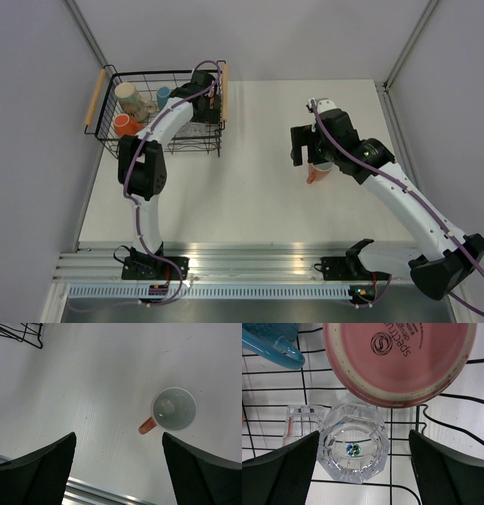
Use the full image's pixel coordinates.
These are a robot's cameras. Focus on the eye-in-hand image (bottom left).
TCP to the unloaded orange mug at pixel [173, 408] along tool axis	0.160 metres
the unloaded orange mug at pixel [173, 408] left/right of gripper	right
